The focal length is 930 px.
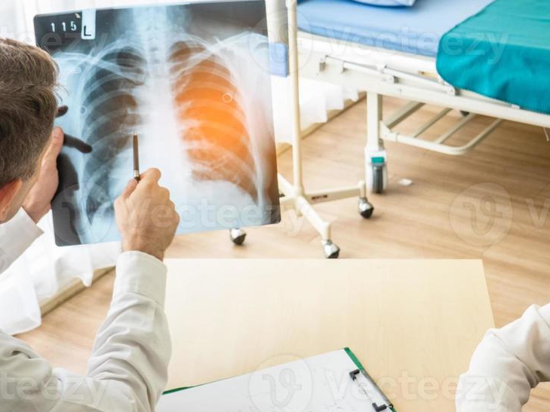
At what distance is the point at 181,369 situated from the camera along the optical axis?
1.47m

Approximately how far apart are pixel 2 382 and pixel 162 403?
33cm

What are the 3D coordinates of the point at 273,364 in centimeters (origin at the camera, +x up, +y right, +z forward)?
(-25, 0, 145)

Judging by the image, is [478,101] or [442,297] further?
[478,101]

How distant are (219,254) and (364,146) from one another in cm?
106

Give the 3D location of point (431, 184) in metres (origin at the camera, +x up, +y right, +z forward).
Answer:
(0.08, 0.61, 3.63)

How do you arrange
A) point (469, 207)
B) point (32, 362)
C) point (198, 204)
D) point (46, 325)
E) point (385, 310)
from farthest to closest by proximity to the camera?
point (469, 207) > point (46, 325) > point (198, 204) > point (385, 310) > point (32, 362)

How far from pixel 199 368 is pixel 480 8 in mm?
2339

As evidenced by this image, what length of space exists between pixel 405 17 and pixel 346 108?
1047 mm

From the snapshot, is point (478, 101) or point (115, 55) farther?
point (478, 101)

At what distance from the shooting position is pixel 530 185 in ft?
11.8

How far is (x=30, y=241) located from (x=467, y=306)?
755mm

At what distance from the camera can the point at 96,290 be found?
3.08 m

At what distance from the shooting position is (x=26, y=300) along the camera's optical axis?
2.82m

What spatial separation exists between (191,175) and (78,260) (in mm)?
1227

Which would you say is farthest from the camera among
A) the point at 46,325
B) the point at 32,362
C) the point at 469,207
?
the point at 469,207

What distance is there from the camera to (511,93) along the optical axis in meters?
3.08

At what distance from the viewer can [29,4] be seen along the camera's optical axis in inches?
108

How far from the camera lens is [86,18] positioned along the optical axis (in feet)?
5.95

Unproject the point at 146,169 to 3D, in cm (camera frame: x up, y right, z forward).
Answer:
(7, -26, 189)

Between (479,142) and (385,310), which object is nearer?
(385,310)

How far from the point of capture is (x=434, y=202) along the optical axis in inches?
138

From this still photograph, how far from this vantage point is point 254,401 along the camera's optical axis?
1369 millimetres
